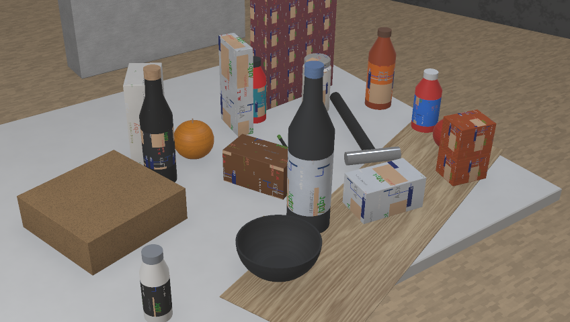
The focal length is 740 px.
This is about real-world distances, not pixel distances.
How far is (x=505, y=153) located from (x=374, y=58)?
143.3cm

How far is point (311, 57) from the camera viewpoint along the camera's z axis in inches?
62.54

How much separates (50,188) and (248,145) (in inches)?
14.26

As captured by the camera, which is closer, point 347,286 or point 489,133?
point 347,286

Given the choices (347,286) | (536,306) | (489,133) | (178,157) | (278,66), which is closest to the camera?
(347,286)

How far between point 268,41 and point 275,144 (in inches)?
11.35

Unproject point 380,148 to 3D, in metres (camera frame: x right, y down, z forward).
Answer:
(0.189, -0.025, 1.458)

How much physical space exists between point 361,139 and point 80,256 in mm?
613

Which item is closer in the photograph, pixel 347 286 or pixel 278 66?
pixel 347 286

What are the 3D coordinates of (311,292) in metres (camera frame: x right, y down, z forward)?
(0.041, 0.204, 1.135)

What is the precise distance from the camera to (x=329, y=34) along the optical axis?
1.68m

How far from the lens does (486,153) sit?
1385mm

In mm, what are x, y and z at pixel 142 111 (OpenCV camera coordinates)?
(-255, -88, 1313)

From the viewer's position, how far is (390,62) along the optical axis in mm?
1603

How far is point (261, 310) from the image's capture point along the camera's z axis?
1100 millimetres

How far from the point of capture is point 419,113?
5.093 ft

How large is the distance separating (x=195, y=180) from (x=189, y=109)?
0.970ft

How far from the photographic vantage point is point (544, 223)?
2.48 m

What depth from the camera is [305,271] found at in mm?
1124

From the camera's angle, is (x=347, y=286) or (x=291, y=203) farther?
(x=291, y=203)

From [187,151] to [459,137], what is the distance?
514 millimetres

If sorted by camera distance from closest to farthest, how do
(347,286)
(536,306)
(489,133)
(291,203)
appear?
1. (347,286)
2. (291,203)
3. (489,133)
4. (536,306)

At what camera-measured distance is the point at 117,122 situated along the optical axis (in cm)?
159.0
